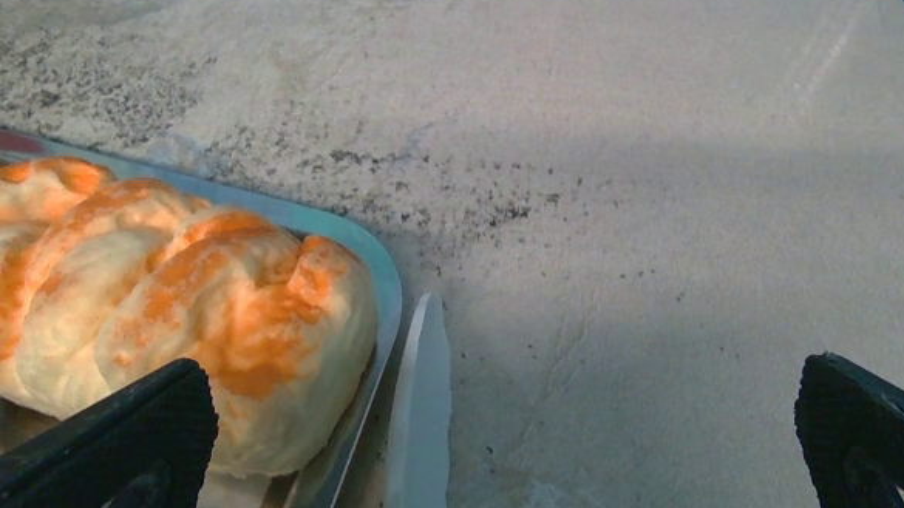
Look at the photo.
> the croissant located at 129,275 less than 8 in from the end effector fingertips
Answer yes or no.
Yes.
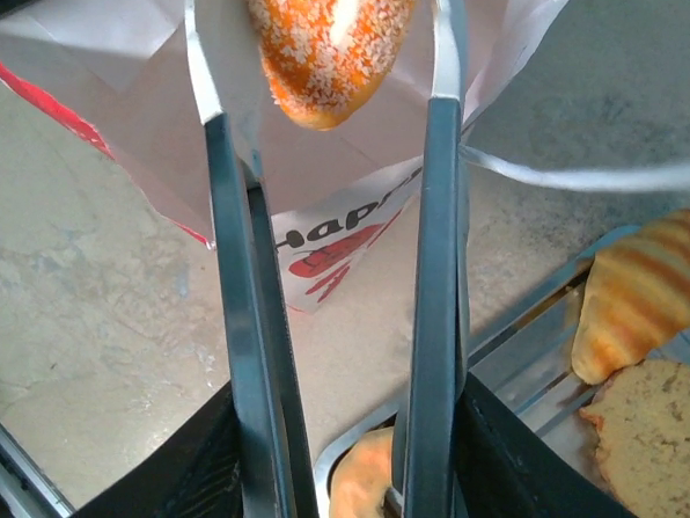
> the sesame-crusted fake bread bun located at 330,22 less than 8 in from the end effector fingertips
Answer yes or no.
Yes.
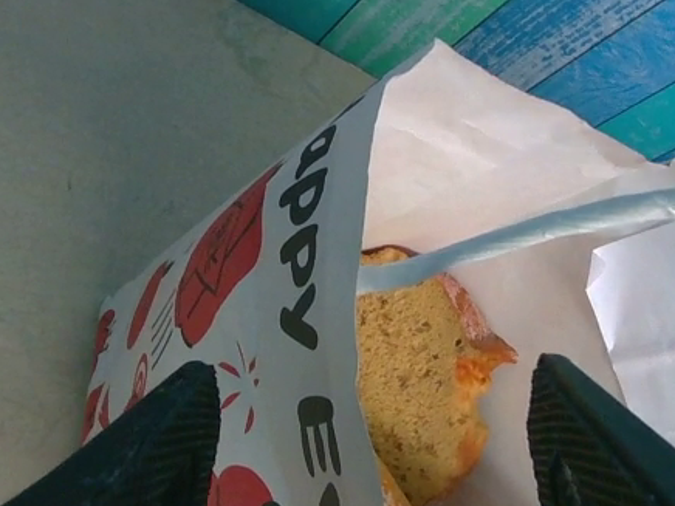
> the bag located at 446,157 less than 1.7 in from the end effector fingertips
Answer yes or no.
No.
